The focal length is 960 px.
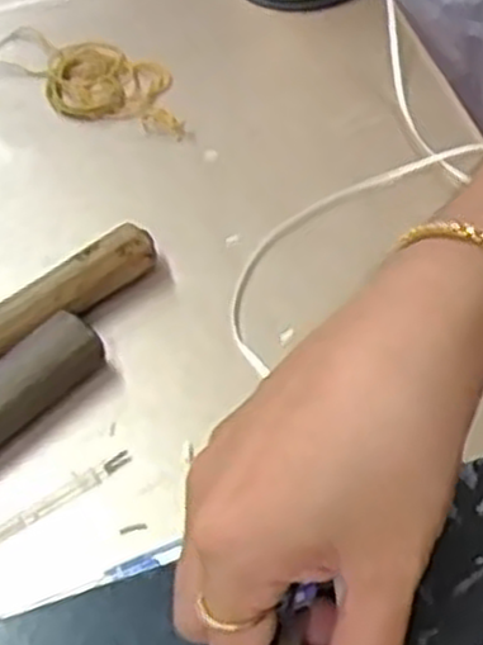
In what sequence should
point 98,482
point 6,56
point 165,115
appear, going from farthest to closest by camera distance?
1. point 6,56
2. point 165,115
3. point 98,482

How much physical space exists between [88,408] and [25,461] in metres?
0.03

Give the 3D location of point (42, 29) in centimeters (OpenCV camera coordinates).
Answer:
(-11.8, -17.4, 57.2)

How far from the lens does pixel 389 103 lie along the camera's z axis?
483mm

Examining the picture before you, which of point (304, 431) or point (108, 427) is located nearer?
point (304, 431)

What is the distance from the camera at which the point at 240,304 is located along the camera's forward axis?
425 mm

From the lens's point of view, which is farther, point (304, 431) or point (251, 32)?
point (251, 32)

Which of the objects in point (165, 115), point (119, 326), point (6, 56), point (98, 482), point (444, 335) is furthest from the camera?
point (6, 56)

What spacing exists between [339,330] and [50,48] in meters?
0.36

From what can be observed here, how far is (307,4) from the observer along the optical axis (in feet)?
1.82

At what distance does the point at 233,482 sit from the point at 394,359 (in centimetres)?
5.5

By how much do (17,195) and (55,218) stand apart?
3.1 cm

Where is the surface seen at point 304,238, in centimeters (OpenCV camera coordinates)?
(2.9, -3.9, 44.4)

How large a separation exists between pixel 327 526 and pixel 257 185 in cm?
25.1

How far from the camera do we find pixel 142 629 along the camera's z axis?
0.31m

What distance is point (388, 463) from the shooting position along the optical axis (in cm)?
24.4

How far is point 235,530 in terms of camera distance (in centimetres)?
25.4

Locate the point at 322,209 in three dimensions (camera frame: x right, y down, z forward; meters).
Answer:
(0.039, -0.054, 0.453)

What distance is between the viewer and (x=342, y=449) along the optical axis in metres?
0.24

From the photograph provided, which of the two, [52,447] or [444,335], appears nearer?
[444,335]

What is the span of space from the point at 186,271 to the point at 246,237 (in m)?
0.03

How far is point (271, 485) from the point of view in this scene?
251 millimetres

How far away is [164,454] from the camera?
0.38 meters
